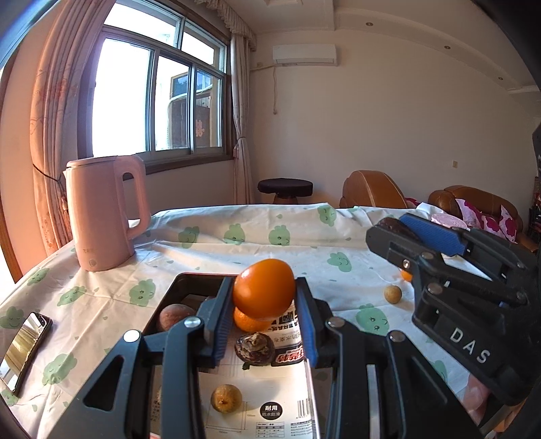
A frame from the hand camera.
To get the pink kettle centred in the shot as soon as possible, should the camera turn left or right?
Left

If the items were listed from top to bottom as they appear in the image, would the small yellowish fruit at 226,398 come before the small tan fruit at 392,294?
No

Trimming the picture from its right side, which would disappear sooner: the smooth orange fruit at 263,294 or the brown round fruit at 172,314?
The smooth orange fruit

